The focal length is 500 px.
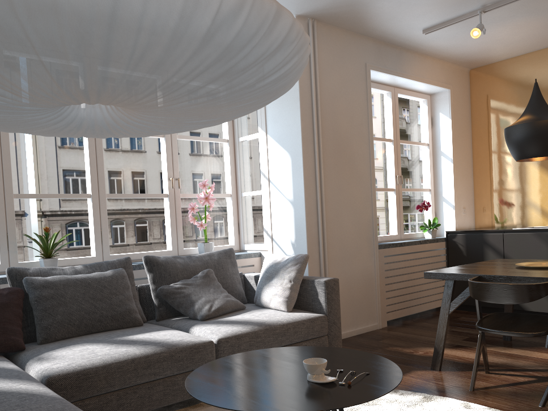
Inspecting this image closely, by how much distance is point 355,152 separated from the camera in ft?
15.4

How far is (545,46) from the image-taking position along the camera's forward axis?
5435 millimetres

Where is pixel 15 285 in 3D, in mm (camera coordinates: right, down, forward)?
(-1600, 498, 3073)

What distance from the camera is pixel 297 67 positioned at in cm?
165

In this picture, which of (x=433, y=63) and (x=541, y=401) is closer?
(x=541, y=401)

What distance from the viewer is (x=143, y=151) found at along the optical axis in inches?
2075

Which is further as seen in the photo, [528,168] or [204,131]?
[204,131]

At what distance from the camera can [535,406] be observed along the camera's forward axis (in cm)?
266

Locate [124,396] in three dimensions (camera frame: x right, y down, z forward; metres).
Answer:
(-0.77, 0.98, 2.52)

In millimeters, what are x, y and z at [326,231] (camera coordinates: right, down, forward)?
(452, 222, 4338)

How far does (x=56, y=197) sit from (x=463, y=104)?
4601 mm

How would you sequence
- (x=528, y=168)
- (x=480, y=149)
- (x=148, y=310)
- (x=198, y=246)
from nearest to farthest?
1. (x=148, y=310)
2. (x=198, y=246)
3. (x=528, y=168)
4. (x=480, y=149)

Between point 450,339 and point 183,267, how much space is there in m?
2.35

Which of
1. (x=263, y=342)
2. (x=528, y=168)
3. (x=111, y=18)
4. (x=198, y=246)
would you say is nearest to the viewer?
(x=111, y=18)

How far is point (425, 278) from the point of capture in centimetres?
345

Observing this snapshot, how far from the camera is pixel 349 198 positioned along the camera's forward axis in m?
4.62

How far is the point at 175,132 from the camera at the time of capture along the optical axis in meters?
2.06

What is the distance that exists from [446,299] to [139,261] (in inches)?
97.5

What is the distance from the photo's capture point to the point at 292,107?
4.35 metres

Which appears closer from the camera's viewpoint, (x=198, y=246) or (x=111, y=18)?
(x=111, y=18)

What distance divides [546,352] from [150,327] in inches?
114

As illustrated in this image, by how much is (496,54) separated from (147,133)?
15.9ft

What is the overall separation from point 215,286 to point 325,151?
61.8 inches
